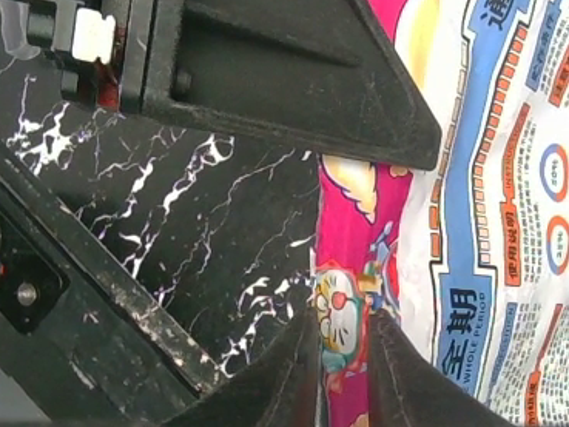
Query: What's the depth of the surface at 406,188 in this frame? Use centimeters. Leave out the unit.
Result: 16.8
Query: how about the surface at 116,236, is it farther than 130cm from the camera
Result: nope
Query: camera to the surface at 363,30 distance pls
Use centimeters. Leave out the unit.
Result: 15.1
Query: So which is further, the surface at 495,130 or the surface at 267,26?
Result: surface at 495,130
Query: For this photo, is the surface at 549,82 or the surface at 350,312 closer to the camera?
Result: surface at 350,312
